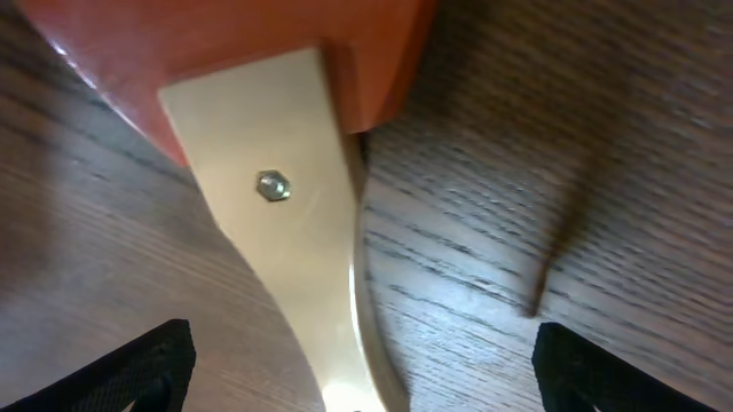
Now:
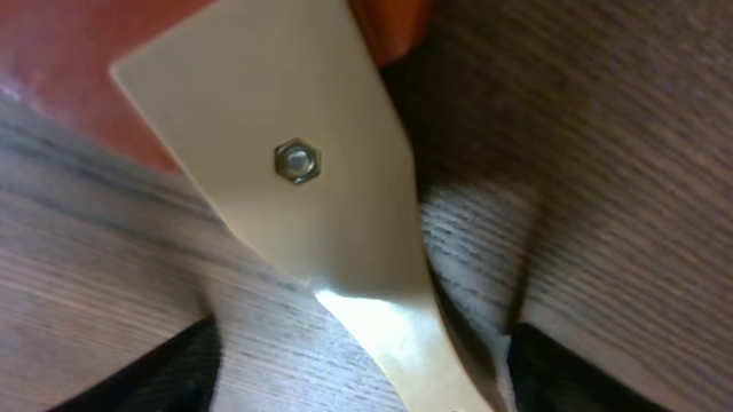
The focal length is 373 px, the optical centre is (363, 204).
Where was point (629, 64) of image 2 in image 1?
out of view
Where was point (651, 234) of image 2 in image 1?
out of view
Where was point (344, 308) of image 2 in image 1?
moved
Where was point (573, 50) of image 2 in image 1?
out of view
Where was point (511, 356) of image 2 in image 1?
on the gripper
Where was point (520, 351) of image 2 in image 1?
on the gripper
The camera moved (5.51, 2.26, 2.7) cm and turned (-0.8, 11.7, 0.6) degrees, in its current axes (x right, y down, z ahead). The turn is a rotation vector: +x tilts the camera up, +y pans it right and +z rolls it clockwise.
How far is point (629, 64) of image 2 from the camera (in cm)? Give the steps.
Same point in image 1: out of view, so can't triangulate
Depth by eye ~ 7.2 cm
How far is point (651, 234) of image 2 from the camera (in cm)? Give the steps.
Same point in image 1: out of view, so can't triangulate
Depth by eye ~ 9.1 cm
